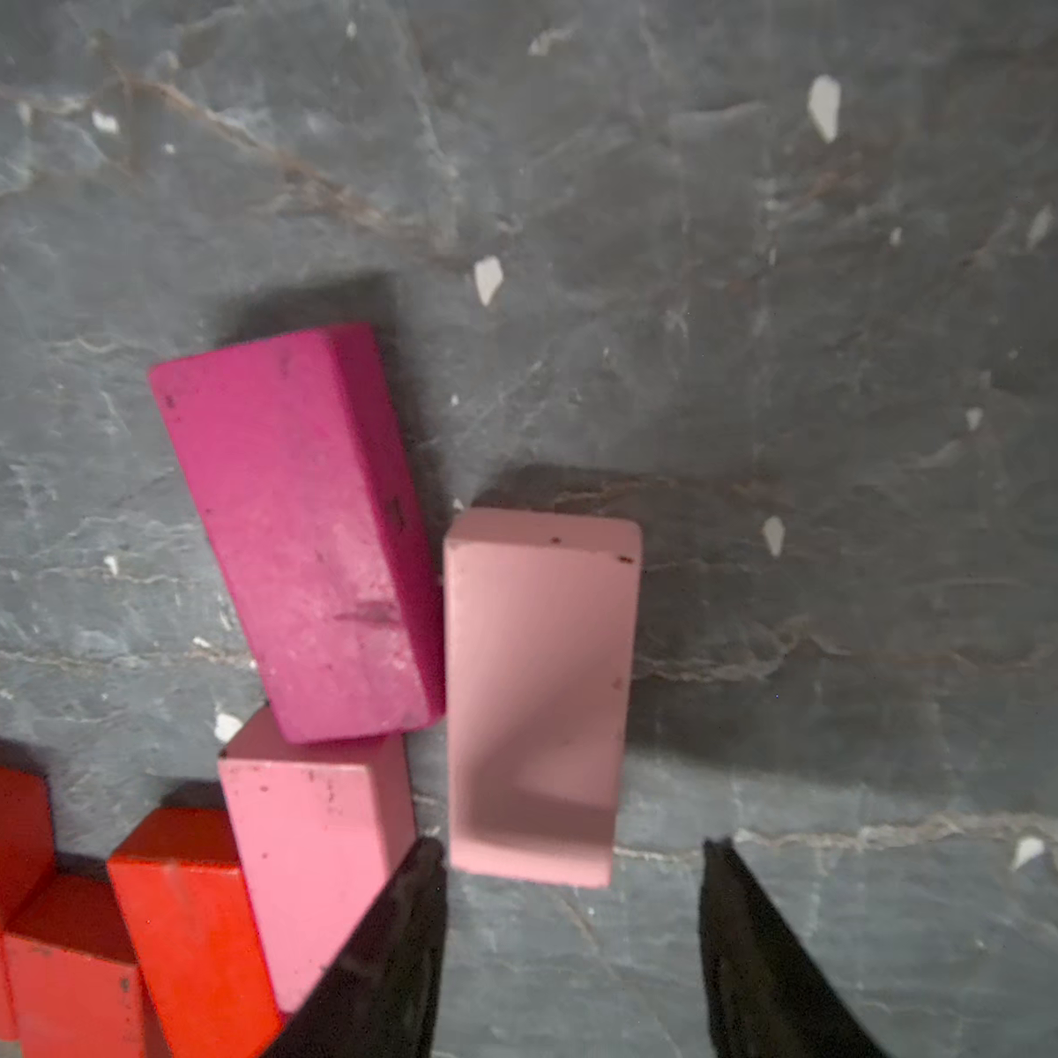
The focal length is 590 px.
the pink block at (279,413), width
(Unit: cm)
3.1
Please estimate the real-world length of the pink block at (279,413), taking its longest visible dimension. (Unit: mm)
60
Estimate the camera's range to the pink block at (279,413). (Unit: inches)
3.3
